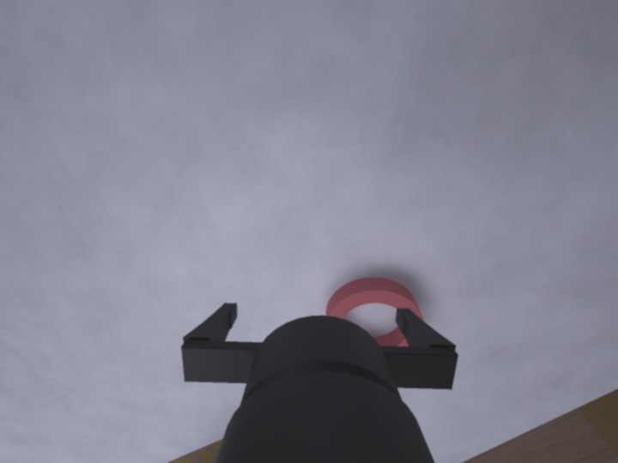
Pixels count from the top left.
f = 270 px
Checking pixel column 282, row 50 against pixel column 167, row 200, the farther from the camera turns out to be pixel column 167, row 200.
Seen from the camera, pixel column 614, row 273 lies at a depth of 0.277 meters.
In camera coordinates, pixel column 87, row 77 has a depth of 0.233 meters.
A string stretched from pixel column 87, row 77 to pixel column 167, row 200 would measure 0.121 meters.
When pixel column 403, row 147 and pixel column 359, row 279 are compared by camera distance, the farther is pixel column 359, row 279.
